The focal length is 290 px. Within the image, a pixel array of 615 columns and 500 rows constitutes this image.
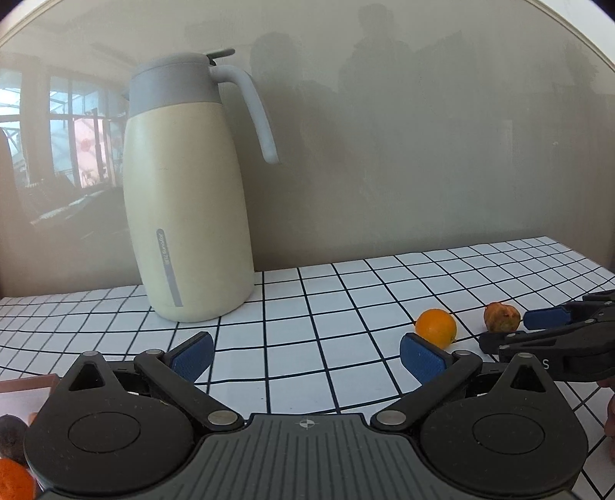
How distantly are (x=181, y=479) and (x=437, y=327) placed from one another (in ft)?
0.702

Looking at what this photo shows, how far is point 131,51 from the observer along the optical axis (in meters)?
0.262

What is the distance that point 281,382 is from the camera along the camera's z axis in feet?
0.673

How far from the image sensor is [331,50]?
1.006ft

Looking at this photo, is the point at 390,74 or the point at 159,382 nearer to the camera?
the point at 159,382

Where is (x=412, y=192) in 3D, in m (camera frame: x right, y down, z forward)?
(0.156, -0.108, 0.398)

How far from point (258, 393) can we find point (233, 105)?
33.0 cm

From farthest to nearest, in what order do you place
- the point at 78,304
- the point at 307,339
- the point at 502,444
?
the point at 78,304 → the point at 307,339 → the point at 502,444

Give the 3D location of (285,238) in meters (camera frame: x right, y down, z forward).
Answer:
(-0.030, -0.037, 0.400)

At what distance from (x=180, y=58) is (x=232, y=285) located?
232mm

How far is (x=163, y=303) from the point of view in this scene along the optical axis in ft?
0.874

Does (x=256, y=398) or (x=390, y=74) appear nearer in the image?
(x=256, y=398)

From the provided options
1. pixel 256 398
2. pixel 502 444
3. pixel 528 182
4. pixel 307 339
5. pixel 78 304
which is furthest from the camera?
pixel 528 182

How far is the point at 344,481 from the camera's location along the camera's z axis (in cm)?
4.2

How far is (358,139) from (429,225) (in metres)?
0.175

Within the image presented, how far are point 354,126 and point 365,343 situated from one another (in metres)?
0.279

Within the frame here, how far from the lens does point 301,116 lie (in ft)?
1.115

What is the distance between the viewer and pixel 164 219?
232mm

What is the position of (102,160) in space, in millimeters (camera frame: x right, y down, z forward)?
(-297, -152, 317)

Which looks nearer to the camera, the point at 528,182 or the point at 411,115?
the point at 411,115

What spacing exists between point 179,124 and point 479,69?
1.504 feet

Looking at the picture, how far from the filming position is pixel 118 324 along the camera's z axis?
0.275 metres

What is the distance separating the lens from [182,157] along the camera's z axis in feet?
0.731
